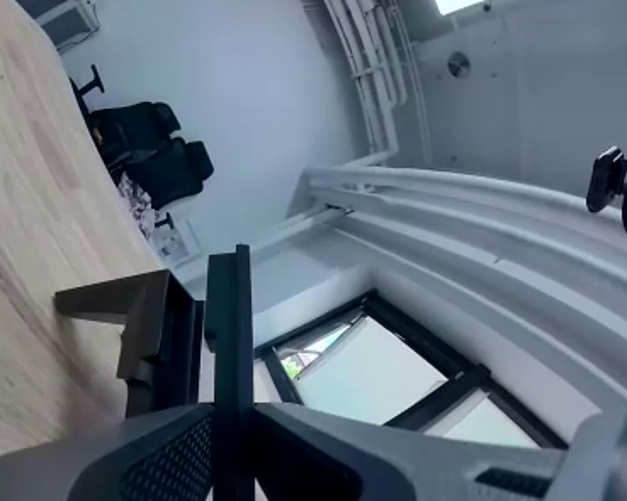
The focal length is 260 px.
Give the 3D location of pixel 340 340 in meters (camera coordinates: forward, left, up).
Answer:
(1.834, -0.214, -0.644)

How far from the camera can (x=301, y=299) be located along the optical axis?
1675mm

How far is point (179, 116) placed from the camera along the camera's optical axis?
191.5 centimetres

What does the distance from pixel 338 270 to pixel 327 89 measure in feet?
6.394

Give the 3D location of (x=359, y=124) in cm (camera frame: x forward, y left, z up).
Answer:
(284.1, -54.8, 138.5)

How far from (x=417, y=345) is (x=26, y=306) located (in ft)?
5.568

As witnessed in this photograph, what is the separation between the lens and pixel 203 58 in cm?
187.3

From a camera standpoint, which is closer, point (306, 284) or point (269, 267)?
point (306, 284)

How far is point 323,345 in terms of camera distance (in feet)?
6.067

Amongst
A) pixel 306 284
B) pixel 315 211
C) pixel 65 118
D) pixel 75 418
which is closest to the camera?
pixel 75 418

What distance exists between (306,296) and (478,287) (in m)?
1.004

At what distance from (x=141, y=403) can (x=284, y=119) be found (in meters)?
2.682

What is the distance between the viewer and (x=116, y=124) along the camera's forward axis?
1.173m

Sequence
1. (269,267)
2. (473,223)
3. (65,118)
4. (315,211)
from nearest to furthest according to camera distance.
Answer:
1. (65,118)
2. (473,223)
3. (269,267)
4. (315,211)

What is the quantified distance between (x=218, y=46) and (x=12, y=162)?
2564mm

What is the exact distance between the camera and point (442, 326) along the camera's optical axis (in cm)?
142.4

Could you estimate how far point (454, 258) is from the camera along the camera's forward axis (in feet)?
4.934

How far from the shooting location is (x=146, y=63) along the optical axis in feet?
5.390

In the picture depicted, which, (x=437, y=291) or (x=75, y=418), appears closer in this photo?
(x=75, y=418)

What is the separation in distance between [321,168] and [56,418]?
7.999 feet

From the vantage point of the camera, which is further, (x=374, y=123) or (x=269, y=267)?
(x=374, y=123)

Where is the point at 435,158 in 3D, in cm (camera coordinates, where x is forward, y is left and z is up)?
(270.5, -130.5, 96.0)

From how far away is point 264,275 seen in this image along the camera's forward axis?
197.6cm
